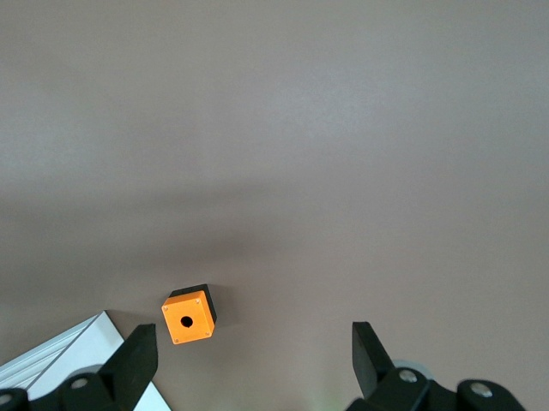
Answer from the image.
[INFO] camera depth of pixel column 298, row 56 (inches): 22
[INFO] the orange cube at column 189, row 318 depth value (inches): 23
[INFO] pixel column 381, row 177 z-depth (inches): 23
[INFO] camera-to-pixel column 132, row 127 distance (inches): 23
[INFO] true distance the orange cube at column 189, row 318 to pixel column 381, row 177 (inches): 17
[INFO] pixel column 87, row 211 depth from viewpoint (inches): 24
